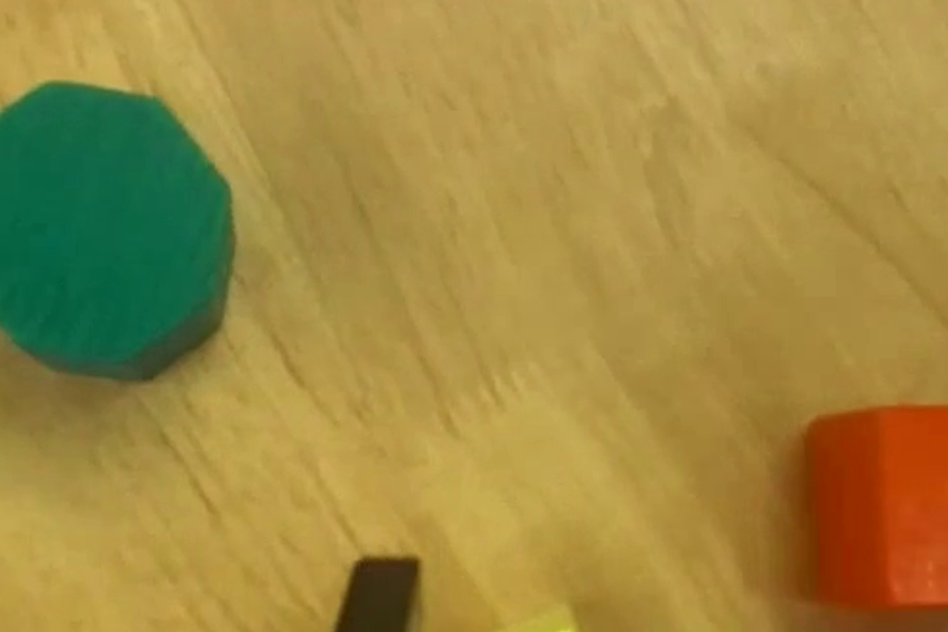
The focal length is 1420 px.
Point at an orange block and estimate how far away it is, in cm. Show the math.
Position in the image: (935, 477)
Endpoints: (935, 409), (939, 606)
Apparent size = √((939 - 935)² + (606 - 409)²) = 197 px
True size ≈ 3.1 cm
Distance from the camera = focal length × true size / apparent size = 1420 × 3.1 / 197 = 22.3 cm
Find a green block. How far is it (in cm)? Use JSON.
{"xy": [90, 196], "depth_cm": 19.4}
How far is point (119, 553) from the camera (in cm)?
23.0
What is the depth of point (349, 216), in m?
0.239
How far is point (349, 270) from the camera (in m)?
0.239
